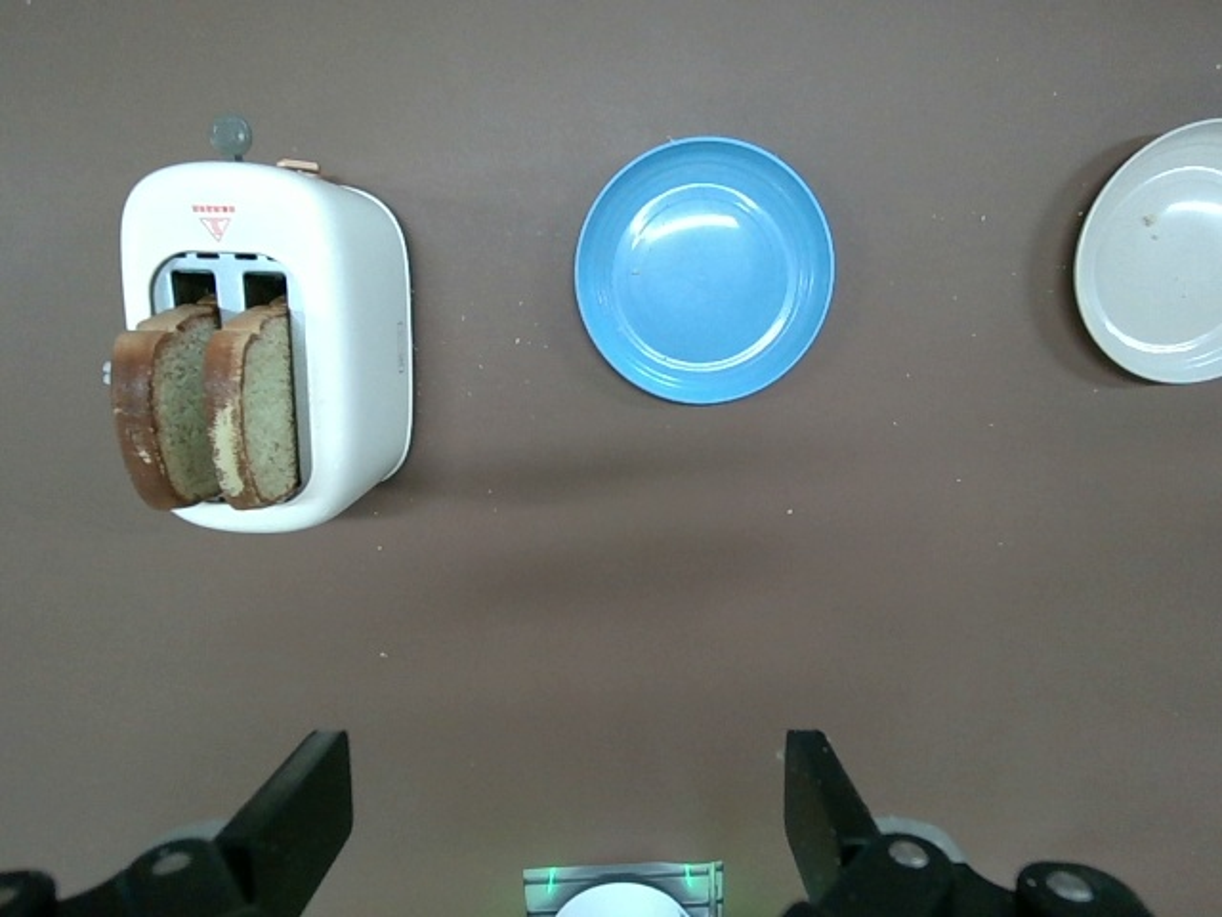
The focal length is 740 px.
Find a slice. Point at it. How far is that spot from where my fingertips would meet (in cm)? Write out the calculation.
Where the fingertips would meet: at (571, 746), depth ≈ 16.4 cm
Slice: at (159, 358), depth ≈ 37.6 cm
Ahead = object depth - fingertip depth = 37.6 - 16.4 = 21.2 cm
Right of the fingertips ≈ -22.5 cm
Down from the fingertips ≈ -11.8 cm
Total distance = √(ahead² + right² + down²) = √(21.2² + (-22.5)² + (-11.8)²) = 33.1 cm
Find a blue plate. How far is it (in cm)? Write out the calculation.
Pixel: (707, 262)
Edges: (704, 138), (704, 402)
Apparent span = 402 - 138 = 264 px
Physical span ≈ 19.6 cm
Distance from the camera = focal length · physical span / apparent span = 740 · 19.6 / 264 = 54.9 cm
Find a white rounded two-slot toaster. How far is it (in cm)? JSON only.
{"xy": [243, 234], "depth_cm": 42.1}
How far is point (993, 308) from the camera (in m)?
0.598
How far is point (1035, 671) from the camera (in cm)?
67.8
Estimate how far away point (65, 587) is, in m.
0.638
